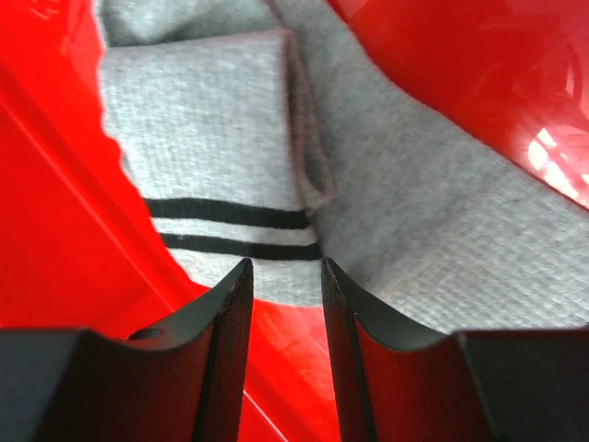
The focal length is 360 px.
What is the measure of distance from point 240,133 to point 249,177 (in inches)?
0.64

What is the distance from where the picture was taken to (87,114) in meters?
0.20

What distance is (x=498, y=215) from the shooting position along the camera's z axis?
0.11 meters

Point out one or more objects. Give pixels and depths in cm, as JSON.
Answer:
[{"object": "bin", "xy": [64, 212], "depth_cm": 22.0}]

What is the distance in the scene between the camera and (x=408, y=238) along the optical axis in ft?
0.43

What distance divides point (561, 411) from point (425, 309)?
11.5 centimetres

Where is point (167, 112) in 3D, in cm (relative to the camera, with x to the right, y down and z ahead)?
(-4.3, -3.8, 12.5)

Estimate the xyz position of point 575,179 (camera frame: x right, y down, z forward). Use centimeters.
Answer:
(8.5, -1.2, 10.4)

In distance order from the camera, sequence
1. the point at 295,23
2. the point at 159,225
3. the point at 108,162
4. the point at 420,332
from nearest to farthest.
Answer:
1. the point at 420,332
2. the point at 295,23
3. the point at 159,225
4. the point at 108,162

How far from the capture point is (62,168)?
227 mm

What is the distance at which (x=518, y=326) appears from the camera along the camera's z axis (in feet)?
0.41

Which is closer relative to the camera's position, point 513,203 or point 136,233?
point 513,203

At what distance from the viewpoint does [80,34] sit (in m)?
0.18

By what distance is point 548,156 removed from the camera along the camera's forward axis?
10.5cm

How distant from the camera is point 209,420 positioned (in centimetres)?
7.1

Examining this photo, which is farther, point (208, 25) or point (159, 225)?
point (159, 225)

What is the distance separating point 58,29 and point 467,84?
0.20 m

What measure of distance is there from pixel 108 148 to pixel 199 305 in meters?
0.15
